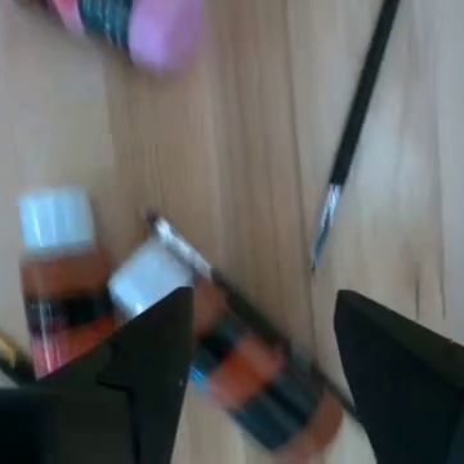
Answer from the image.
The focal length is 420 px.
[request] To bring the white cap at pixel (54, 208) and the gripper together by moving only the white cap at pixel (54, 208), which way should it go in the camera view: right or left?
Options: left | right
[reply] right
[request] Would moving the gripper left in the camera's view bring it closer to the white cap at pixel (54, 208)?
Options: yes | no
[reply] yes
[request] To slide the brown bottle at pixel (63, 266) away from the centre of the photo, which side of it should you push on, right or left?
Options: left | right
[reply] right
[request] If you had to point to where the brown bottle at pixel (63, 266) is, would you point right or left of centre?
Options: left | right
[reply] left
